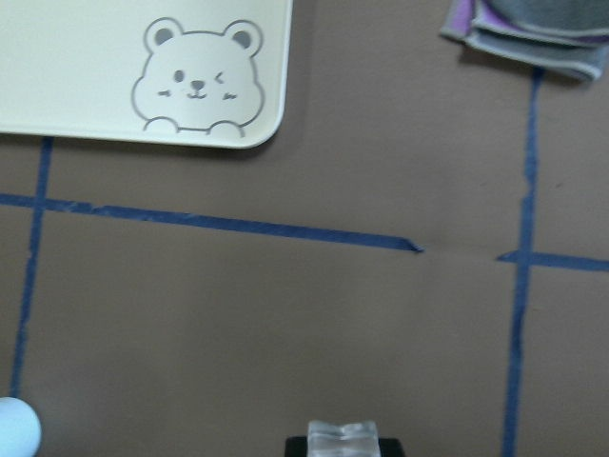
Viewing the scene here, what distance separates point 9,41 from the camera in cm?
39.0

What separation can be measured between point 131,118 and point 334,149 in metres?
0.17

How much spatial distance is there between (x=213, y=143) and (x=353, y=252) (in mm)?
142

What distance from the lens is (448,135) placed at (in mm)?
342

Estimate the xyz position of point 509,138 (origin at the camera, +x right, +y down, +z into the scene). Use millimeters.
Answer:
(156, -68, 336)

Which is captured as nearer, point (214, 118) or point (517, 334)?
point (517, 334)

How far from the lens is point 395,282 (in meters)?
0.34

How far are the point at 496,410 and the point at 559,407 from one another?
4.5 cm

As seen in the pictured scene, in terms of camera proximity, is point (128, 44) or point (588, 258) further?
point (128, 44)

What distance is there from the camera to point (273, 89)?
1.175 ft

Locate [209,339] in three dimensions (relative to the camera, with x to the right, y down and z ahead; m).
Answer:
(-0.077, 0.090, 0.353)

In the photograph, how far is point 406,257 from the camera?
1.114 feet

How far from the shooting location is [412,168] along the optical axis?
1.126ft

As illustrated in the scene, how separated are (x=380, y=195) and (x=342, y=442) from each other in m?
0.22

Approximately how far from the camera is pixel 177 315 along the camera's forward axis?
358 mm

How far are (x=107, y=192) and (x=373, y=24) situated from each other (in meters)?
0.26

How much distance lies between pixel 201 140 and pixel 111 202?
93 mm

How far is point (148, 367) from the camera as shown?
358mm

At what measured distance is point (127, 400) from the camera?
35.8 cm

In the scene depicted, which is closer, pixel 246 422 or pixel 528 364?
pixel 528 364

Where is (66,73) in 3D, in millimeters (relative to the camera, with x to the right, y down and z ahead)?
(-208, -133, 381)
